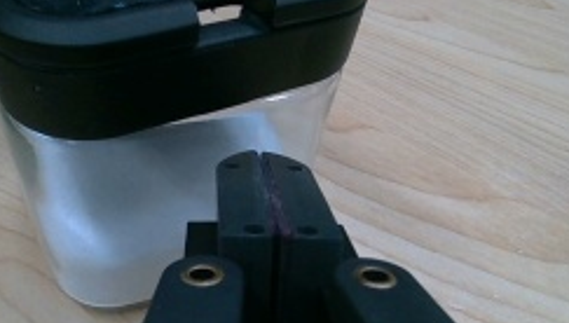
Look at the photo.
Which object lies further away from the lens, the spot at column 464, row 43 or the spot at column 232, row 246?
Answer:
the spot at column 464, row 43
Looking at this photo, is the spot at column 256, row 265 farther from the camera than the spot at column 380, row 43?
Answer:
no
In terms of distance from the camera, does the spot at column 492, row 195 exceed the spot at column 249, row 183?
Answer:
yes
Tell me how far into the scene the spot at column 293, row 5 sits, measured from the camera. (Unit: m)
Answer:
0.087 metres
